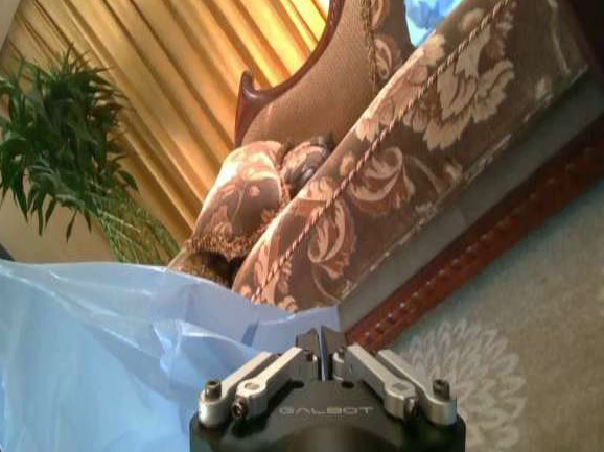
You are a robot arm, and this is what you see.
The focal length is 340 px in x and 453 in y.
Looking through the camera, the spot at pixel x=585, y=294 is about twenty-seven inches away.
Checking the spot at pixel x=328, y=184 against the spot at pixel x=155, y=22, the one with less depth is the spot at pixel x=328, y=184.
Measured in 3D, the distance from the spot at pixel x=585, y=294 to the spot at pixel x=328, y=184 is twenty-two inches.
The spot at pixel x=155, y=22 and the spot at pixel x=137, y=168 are thirty-three inches apart.
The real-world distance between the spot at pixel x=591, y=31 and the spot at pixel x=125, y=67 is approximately one hundred four inches.
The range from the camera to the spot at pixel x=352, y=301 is thirty-six inches.
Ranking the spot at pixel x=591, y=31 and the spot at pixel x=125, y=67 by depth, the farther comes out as the spot at pixel x=125, y=67.
